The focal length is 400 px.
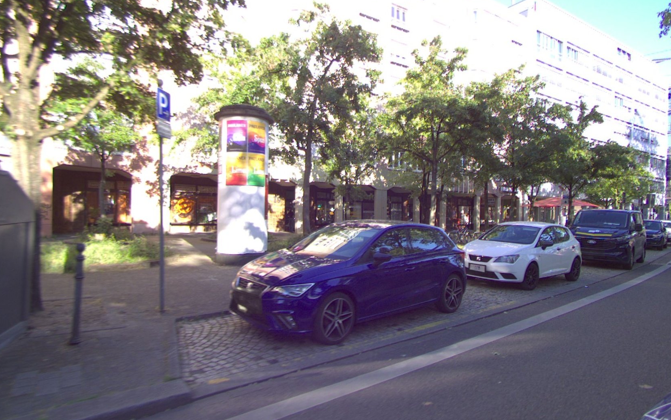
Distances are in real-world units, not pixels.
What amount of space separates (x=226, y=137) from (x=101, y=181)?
15.4m

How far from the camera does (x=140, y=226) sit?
21114 mm

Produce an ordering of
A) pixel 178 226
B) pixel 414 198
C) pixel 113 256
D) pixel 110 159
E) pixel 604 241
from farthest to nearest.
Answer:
pixel 414 198, pixel 178 226, pixel 110 159, pixel 604 241, pixel 113 256

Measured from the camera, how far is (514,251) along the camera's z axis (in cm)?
861

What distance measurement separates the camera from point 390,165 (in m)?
31.0

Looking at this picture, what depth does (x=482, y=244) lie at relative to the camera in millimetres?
9178

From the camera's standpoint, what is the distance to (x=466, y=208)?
39410 mm

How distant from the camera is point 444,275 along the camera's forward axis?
6315 millimetres

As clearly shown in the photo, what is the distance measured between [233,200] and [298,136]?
463 cm

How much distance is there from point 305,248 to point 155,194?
1829 cm

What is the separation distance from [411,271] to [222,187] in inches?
269

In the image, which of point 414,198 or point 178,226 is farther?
point 414,198

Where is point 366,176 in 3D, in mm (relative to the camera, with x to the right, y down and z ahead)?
(2254, -2362, 29498)

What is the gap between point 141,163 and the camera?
21149mm

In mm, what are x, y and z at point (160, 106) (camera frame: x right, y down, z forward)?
(-2309, -1318, 5313)

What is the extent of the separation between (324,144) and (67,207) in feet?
49.5

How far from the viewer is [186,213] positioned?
1009 inches

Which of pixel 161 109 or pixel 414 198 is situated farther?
pixel 414 198

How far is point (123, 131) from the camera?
16.7 metres

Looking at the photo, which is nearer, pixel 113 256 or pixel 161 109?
pixel 161 109

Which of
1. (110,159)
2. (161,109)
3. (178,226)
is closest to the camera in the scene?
(161,109)

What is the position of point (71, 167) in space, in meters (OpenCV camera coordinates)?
(-13.58, -2.10, 20.67)

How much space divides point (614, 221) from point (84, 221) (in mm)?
24559
